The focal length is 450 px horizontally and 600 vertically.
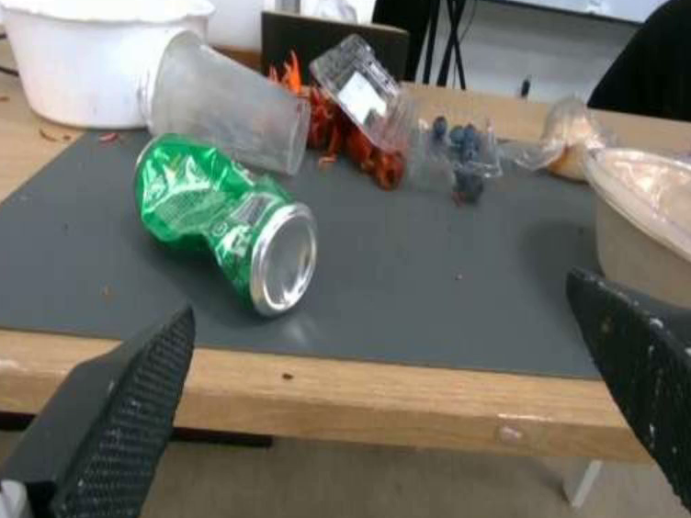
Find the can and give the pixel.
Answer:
[226, 222]

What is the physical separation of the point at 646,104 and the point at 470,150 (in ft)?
5.150

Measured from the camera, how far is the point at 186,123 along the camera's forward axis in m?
0.413

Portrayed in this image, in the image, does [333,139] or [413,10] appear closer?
[333,139]

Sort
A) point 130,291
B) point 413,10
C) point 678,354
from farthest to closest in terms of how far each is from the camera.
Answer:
point 413,10 → point 130,291 → point 678,354

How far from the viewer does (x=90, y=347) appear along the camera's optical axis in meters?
0.243

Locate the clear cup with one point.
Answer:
(226, 115)

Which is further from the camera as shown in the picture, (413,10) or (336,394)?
(413,10)

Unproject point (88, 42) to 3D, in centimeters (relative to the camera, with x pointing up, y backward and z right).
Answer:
(15.3, -41.7, -24.3)

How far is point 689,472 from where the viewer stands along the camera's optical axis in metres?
0.079

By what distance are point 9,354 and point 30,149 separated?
0.250 metres

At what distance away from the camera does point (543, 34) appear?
2690 mm

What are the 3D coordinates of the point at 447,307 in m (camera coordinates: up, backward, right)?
(-0.025, -0.312, 0.071)

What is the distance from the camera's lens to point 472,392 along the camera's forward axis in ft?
0.832

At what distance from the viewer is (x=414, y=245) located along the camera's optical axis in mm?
371

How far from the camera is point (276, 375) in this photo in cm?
24.5

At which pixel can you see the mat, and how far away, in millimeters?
(414, 286), 326 millimeters

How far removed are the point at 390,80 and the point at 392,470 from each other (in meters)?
0.846

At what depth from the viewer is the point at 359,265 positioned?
33.5 cm

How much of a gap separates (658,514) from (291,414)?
137.2 centimetres
